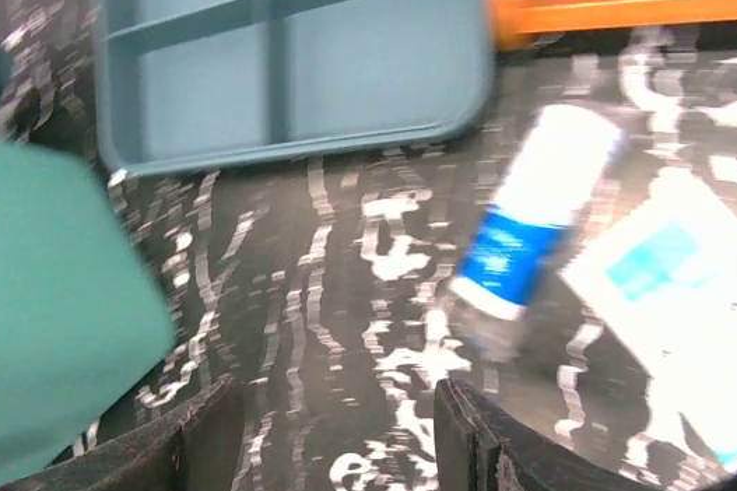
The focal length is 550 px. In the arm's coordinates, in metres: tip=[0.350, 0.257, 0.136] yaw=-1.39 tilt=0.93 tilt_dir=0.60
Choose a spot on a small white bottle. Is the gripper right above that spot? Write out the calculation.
Small white bottle: pixel (554, 174)
Where the gripper would land: (465, 351)
Offset right in the picture ~ 0.042 m
Offset up in the picture ~ 0.073 m
Picture right, in the arm's axes = (cos(yaw), sin(yaw)) = (cos(-1.39), sin(-1.39)) = (0.180, -0.984)
Picture up, in the arm's axes = (-sin(yaw), cos(yaw)) = (0.984, 0.180)
Move = offset right * picture right + offset up * picture up = 0.042 * (0.180, -0.984) + 0.073 * (0.984, 0.180) = (0.079, -0.028) m
Goal = tip + move = (0.350, 0.257) + (0.079, -0.028) = (0.429, 0.229) m
Distance to move = sqrt(0.079**2 + (-0.028)**2) = 0.084 m
Lined up (within 0.02 m)? 0.084 >= 0.02, so no
